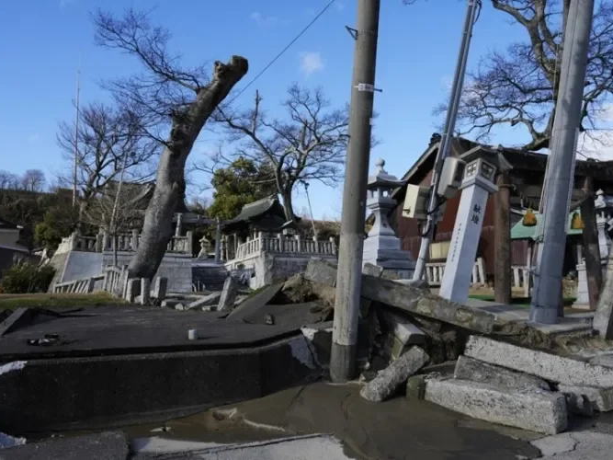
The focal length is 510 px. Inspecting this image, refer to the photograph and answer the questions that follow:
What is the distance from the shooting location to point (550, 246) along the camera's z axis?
7432mm

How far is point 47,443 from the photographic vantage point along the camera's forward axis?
355 cm

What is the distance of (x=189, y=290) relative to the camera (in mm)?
27189

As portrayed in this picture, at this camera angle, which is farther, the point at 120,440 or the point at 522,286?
the point at 522,286

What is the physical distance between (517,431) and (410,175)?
802 inches

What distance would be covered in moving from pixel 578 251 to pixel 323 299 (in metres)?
17.1

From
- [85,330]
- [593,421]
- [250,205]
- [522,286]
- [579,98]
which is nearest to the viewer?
[593,421]

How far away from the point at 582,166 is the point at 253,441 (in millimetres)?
10258

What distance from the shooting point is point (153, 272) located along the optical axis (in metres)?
16.5

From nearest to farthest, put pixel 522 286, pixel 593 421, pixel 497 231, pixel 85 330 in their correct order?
pixel 593 421 < pixel 85 330 < pixel 497 231 < pixel 522 286

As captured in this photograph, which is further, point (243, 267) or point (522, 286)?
point (243, 267)

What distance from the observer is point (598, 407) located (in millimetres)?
4419

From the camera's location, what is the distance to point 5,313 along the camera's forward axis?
360 inches

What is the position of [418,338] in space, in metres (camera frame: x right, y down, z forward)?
(1.21, 1.17, 5.51)

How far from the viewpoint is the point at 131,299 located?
1465 cm

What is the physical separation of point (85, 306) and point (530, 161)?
10.7 m

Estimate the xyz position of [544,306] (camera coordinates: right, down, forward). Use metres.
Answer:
(3.41, 1.10, 7.30)

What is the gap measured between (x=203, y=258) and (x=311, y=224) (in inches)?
564

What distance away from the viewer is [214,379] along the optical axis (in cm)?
481

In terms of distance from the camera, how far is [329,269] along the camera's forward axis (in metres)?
6.64

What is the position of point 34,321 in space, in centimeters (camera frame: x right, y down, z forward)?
(-418, 141, 787)

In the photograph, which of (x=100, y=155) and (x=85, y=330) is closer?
(x=85, y=330)

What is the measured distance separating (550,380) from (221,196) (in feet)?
123
